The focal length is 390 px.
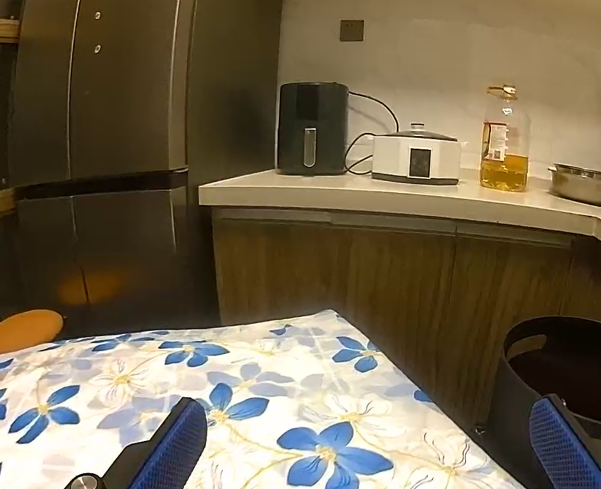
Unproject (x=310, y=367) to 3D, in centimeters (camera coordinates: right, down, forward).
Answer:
(1.1, 15.5, 48.0)

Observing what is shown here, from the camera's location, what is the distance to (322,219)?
0.93 metres

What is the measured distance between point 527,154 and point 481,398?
2.531ft

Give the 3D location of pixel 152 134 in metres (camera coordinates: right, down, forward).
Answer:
(-0.350, -0.261, 0.847)

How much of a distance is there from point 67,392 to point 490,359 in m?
0.94

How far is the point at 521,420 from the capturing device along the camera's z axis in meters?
0.28

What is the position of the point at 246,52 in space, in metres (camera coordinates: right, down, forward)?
(-0.188, -0.607, 1.126)

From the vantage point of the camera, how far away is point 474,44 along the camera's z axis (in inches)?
46.97

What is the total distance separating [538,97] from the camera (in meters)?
1.17

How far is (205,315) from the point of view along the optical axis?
103.5cm

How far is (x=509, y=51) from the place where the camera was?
1.16 m

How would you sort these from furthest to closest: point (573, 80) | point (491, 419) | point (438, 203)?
point (573, 80), point (438, 203), point (491, 419)

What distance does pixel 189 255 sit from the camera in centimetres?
95.5

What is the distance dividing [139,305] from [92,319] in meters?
0.22

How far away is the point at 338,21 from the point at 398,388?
52.98 inches

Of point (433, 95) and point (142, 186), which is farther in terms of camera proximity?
point (433, 95)

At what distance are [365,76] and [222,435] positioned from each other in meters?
1.31

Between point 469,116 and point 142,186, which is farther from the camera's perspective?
point 469,116

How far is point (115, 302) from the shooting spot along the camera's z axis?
3.307 feet

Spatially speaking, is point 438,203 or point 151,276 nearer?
point 438,203

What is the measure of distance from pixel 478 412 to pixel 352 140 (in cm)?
99.4

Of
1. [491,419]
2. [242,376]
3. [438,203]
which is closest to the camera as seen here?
[491,419]

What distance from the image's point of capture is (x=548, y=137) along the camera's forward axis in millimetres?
1188
